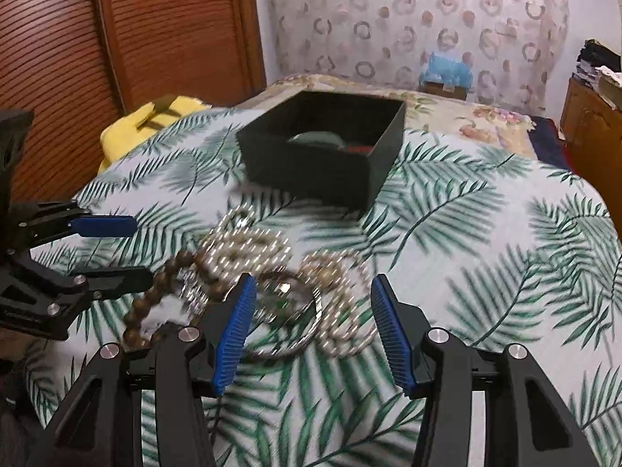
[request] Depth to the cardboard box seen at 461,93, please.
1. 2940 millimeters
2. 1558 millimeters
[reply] 2. 1558 millimeters
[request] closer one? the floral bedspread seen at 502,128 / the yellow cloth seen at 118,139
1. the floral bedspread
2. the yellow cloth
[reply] 2. the yellow cloth
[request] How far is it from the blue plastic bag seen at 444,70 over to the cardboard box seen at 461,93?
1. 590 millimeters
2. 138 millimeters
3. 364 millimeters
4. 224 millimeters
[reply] 4. 224 millimeters
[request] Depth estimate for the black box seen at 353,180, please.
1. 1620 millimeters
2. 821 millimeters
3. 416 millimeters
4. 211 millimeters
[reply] 4. 211 millimeters
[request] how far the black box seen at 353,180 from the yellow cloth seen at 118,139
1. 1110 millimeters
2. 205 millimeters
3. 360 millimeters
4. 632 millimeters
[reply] 4. 632 millimeters
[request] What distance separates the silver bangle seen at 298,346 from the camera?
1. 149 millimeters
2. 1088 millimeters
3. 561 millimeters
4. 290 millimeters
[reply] 1. 149 millimeters
